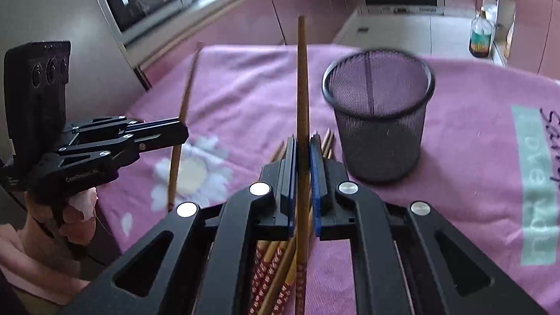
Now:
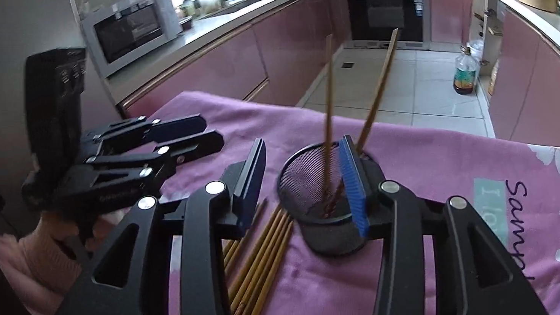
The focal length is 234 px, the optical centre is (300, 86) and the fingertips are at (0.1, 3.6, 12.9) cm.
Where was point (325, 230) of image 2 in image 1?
[375, 128]
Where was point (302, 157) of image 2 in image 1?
[344, 66]
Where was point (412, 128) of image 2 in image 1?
[446, 59]
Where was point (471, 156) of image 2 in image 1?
[506, 86]
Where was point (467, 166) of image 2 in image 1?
[503, 94]
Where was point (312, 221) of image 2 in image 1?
[362, 115]
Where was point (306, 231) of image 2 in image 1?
[352, 135]
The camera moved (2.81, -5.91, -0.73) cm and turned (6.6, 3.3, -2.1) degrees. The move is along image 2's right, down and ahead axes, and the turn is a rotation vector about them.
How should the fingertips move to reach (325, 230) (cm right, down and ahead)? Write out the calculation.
Same point in image 1: (375, 128)
Lens distortion: too large to triangulate
Depth by eye ≈ 15.6 cm
Right of the camera ≈ 2.0 cm
Down from the camera ≈ 11.2 cm
From the fingertips = (right, down, depth) - fingertips = (2.0, 11.2, 15.6) - (0.1, 3.6, 12.9) = (1.9, 7.6, 2.7) cm
Between the fingers? no
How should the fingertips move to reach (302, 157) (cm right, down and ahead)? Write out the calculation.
Same point in image 1: (344, 66)
Lens distortion: small
Without the rotation = (344, 66) rotated by (-6.6, -3.3, 2.1) degrees = (330, 94)
Parallax in y = 94 - 157 = -63 px
Pixels from centre = 94 - 86 = 8 px
Depth = (focal length · move down - pixels from centre · move ahead) / parallax = (234 · (-5.91) - 8 · (-0.73)) / (-63) = (-1382.94 - (-5.84)) / (-63) = -1377.1 / (-63) = 21.9 cm
Right of the camera ≈ 0.2 cm
Down from the camera ≈ 6.9 cm
From the fingertips = (right, down, depth) - fingertips = (0.2, 6.9, 21.9) - (0.1, 3.6, 12.9) = (0.1, 3.3, 9.0) cm
Between the fingers? no
